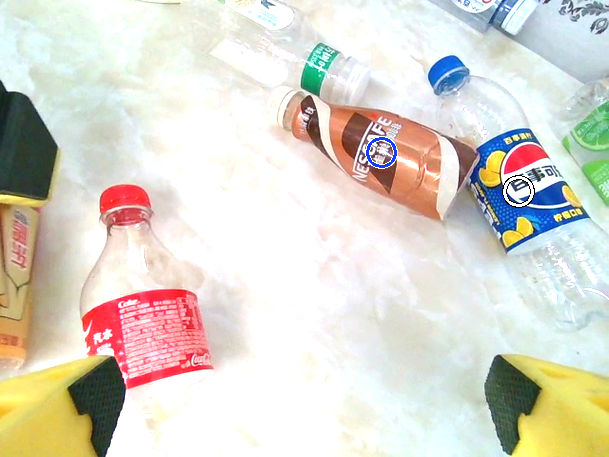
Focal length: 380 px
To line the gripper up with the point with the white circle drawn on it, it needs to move 14.7 cm to the right.
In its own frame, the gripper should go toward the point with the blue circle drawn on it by 5.3 cm to the right and 1.0 cm up.
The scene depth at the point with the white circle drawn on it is 25.4 cm.
